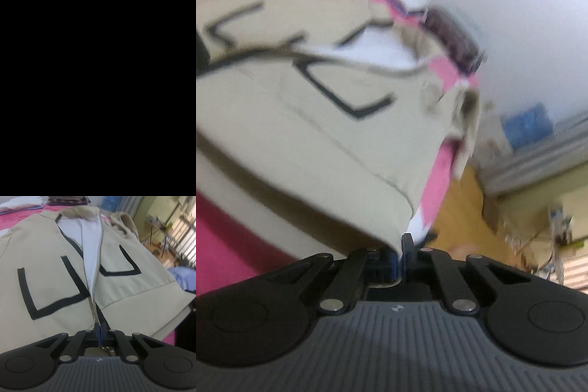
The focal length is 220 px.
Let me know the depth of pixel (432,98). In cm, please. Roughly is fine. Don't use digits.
thirty-seven centimetres
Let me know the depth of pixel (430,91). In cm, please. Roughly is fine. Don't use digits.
thirty-eight centimetres
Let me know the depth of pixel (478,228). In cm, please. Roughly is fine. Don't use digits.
one hundred forty-three centimetres
